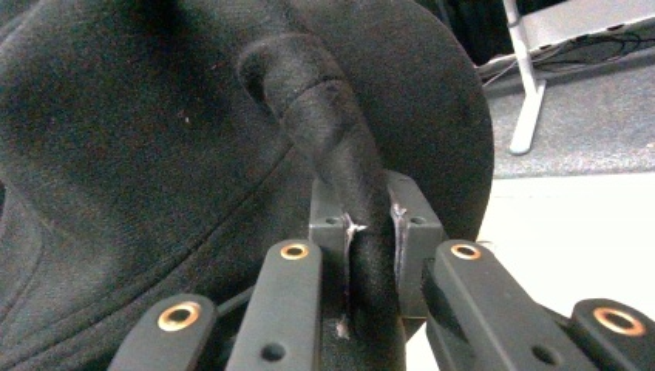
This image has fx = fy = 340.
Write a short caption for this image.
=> A gripper grasps a fold of dark cloth.
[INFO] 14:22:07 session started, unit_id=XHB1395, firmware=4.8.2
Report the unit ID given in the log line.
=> The unit ID is XHB1395.
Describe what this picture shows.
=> A grey gripper pinches a fold of black fabric, with a white surface, a grey floor, a pale metal leg and some cables in the background.
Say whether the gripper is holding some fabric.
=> Yes, it is.
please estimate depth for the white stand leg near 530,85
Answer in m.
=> about 1.51 metres
